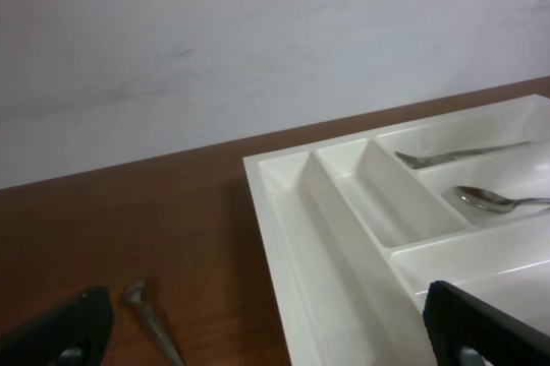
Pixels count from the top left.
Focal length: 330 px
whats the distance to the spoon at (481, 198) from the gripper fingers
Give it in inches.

About 13.9 in

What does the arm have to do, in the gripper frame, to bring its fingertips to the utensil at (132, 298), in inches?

Left: 5.2 in / down: 6.5 in / forward: 6.5 in

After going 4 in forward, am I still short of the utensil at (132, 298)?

Yep

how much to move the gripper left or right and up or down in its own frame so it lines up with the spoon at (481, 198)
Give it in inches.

Right: 9.1 in / down: 4.0 in

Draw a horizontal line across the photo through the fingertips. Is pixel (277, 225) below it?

Nope

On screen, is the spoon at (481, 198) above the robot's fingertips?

Yep

